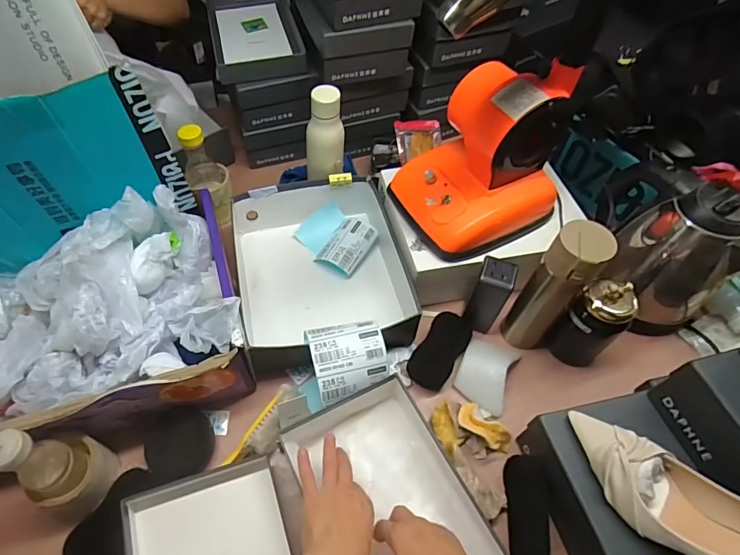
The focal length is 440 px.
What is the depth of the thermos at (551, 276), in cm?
61.5
